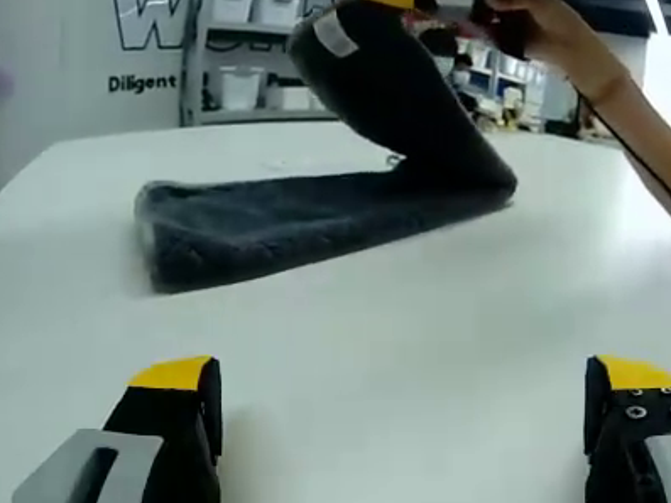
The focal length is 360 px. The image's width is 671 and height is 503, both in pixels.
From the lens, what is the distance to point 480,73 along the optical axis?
328.2 cm

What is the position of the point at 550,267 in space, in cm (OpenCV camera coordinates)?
(17.0, 1.7, 25.1)

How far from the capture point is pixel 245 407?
0.138 metres

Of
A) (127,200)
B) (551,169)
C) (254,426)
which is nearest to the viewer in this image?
(254,426)

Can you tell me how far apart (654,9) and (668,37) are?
1355 mm

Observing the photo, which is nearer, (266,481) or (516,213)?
(266,481)

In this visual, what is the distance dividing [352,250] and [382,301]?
2.87 inches

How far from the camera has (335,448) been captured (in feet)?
0.398

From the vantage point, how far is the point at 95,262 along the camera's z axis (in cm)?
23.2

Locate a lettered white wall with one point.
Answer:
(73, 4)

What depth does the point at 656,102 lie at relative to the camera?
3.422 meters

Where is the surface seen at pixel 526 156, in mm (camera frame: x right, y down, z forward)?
(488, -241, 805)

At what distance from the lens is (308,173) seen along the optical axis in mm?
499

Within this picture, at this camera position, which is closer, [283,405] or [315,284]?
[283,405]

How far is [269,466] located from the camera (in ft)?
0.368

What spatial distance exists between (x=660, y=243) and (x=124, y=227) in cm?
56.5

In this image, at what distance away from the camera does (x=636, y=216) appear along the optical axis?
37.5 centimetres

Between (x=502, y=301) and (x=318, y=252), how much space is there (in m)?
0.135
